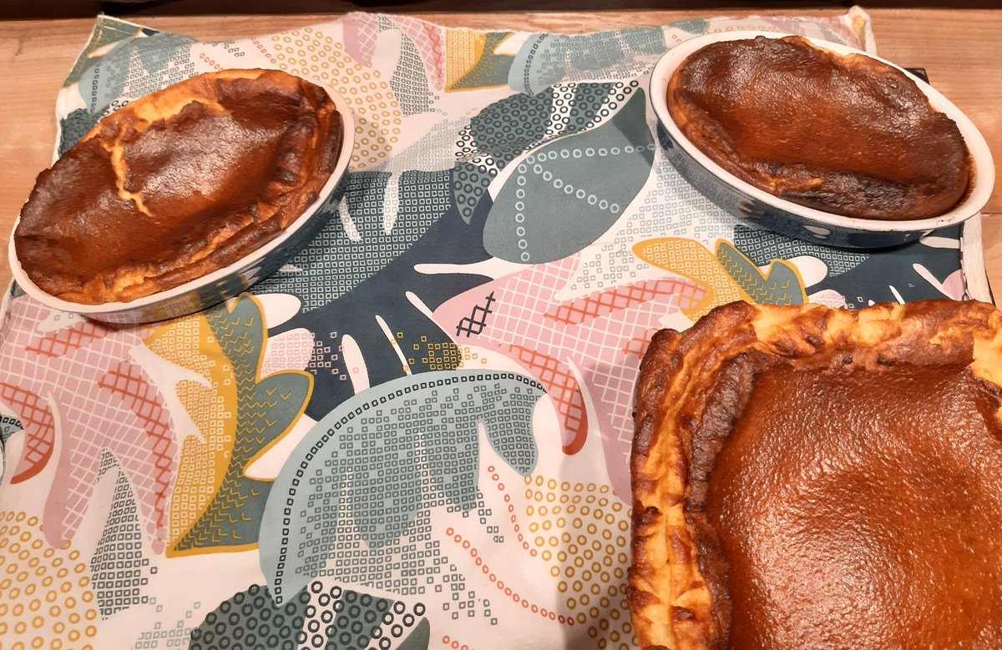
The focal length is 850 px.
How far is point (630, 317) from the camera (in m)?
0.446
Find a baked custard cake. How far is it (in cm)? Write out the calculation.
Pixel: (179, 184)
Opposite edges: (23, 265), (332, 106)
Apparent span = √((332 - 23)² + (265 - 106)²) = 348 px
True span ≈ 18.1 cm
Distance from the camera = focal length · true span / apparent span = 850 · 18.1 / 348 = 44.2 cm
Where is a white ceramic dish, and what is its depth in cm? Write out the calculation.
Pixel: (791, 211)
Opposite edges: (660, 130), (978, 211)
Apparent span = √((978 - 660)² + (211 - 130)²) = 328 px
True span ≈ 16.9 cm
Distance from the camera = focal length · true span / apparent span = 850 · 16.9 / 328 = 43.8 cm
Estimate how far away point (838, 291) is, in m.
0.454
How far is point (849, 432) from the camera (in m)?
0.346
